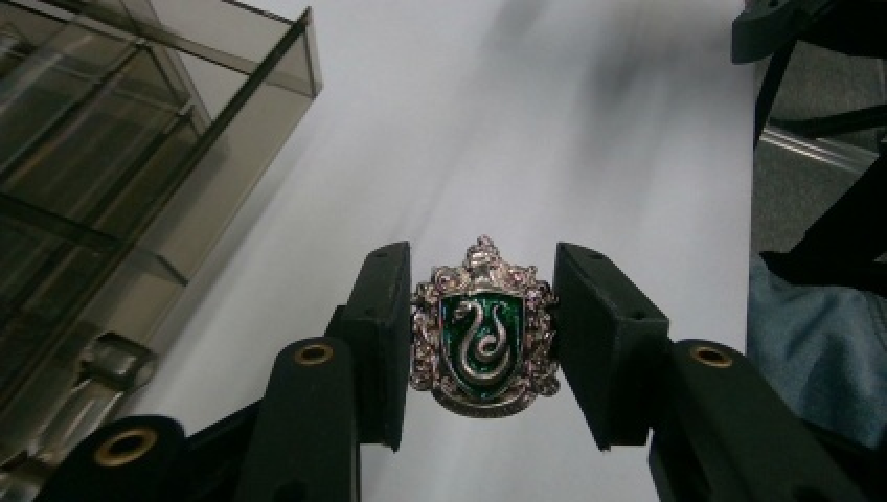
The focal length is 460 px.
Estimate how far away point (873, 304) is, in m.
0.31
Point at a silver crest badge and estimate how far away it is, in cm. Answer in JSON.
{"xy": [484, 367], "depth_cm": 8.4}
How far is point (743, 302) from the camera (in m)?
0.22
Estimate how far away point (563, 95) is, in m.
0.27
